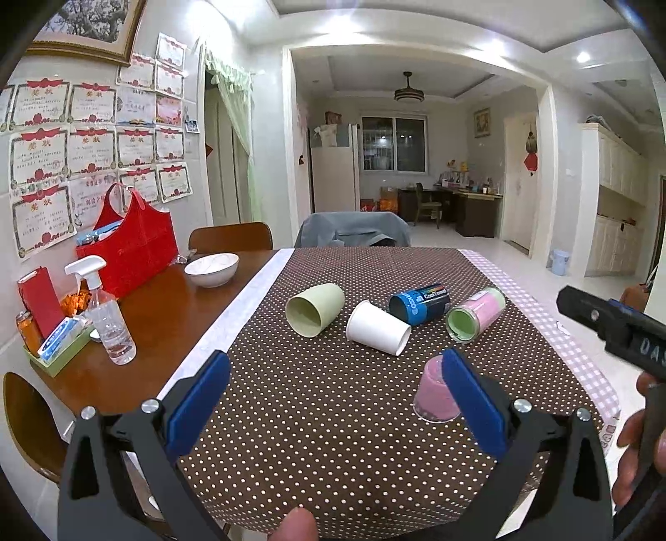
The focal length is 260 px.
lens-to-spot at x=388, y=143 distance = 4.53 metres
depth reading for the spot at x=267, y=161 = 2.24 metres
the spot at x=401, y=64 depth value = 2.57 metres
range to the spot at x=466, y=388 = 0.08 metres
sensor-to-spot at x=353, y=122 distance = 4.29 metres
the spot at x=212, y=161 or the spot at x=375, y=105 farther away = the spot at x=375, y=105
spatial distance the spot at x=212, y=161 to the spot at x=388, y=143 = 3.69 metres
